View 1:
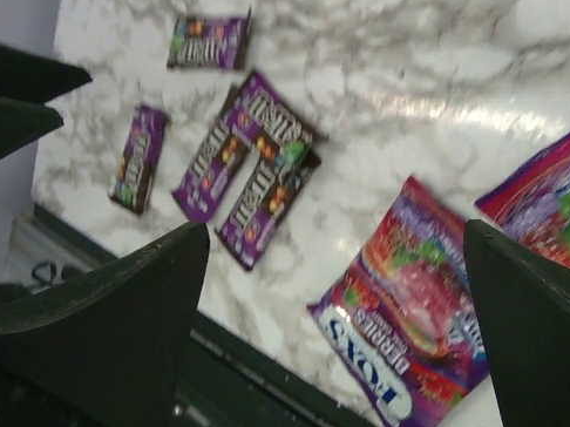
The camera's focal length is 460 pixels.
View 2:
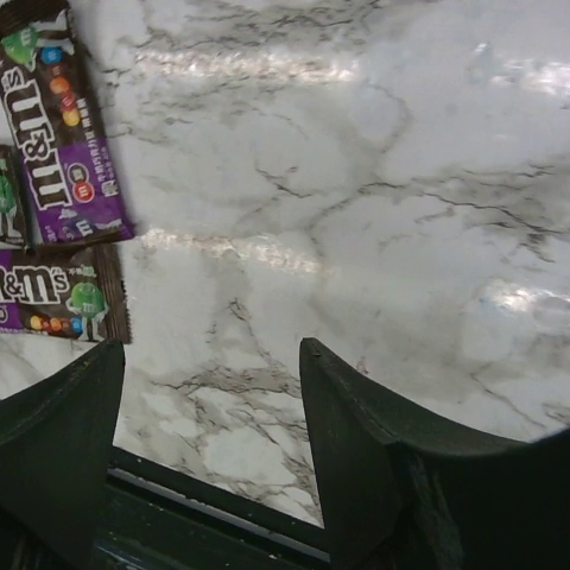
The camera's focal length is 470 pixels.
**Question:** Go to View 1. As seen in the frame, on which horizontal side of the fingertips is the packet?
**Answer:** right

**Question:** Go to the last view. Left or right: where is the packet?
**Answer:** left

